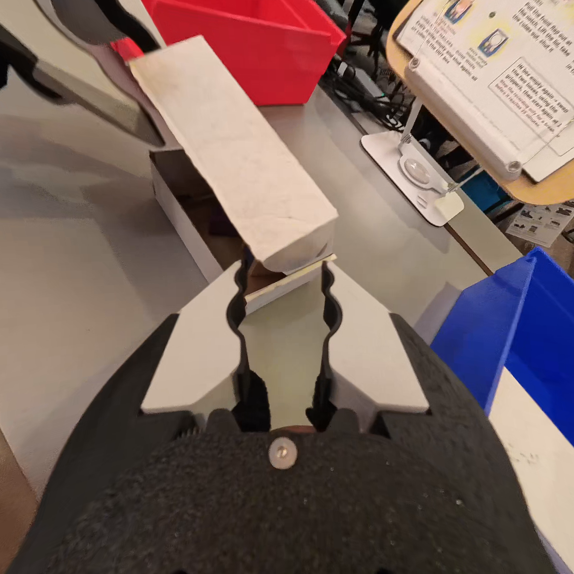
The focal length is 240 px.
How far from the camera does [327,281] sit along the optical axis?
125mm

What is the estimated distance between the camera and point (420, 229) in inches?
16.16

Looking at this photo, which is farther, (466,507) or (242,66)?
(242,66)

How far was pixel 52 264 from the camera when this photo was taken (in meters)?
0.187

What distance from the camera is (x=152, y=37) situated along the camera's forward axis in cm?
14.8

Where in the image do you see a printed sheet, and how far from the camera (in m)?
(497,62), 0.305 m

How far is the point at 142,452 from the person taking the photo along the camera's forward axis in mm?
53

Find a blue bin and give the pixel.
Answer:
[512, 341]

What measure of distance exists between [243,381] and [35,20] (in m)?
0.186

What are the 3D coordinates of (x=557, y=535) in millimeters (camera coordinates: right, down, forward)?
(212, 195, 189)

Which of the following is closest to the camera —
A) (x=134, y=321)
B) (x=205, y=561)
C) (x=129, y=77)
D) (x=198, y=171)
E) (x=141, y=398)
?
(x=205, y=561)

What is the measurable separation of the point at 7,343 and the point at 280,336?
194 mm

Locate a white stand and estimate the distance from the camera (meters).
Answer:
[413, 177], 0.461 meters

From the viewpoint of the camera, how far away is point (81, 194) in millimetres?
218

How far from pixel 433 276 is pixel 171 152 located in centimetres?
37.5

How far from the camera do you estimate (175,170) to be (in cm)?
22.4

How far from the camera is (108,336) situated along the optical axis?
0.182m

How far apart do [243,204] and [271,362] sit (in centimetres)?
14.5

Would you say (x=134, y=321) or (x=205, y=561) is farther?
(x=134, y=321)

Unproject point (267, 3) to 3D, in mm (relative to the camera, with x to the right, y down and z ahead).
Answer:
(-34, -484, 412)
